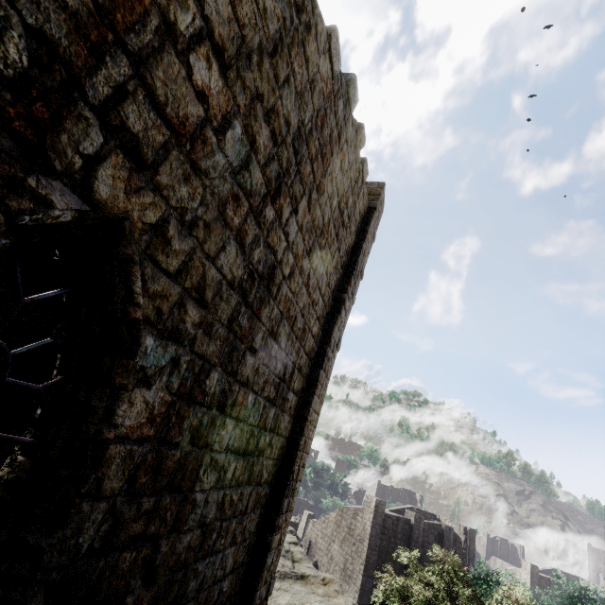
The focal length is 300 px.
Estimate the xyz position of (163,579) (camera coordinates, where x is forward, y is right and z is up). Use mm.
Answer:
(3582, -1651, -3274)

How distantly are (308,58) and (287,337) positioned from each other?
178 inches

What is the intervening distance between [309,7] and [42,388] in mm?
5440

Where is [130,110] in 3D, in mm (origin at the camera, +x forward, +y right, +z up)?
(2154, -1222, 1370)

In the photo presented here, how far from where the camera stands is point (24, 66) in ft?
5.17

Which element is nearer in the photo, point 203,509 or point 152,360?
point 152,360

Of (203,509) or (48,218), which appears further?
(203,509)

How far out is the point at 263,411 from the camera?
5477 mm

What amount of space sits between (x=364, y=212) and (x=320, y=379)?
557 centimetres

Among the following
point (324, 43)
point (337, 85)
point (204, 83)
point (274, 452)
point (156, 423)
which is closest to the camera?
point (204, 83)

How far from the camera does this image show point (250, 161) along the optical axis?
3627mm

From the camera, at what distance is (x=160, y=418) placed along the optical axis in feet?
10.1

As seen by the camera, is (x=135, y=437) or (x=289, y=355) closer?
(x=135, y=437)

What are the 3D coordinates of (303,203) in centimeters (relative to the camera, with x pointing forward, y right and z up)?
(542, 3, 177)

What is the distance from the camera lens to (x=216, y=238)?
3352mm

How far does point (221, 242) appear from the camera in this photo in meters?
3.46

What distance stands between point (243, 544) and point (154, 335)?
512 cm

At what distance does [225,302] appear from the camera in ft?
12.4

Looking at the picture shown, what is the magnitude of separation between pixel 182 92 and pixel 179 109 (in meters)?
0.14

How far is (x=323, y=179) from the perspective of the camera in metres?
6.05

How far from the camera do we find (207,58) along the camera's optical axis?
2689 mm

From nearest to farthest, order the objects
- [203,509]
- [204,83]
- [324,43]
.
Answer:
[204,83]
[203,509]
[324,43]

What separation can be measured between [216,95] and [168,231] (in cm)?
139
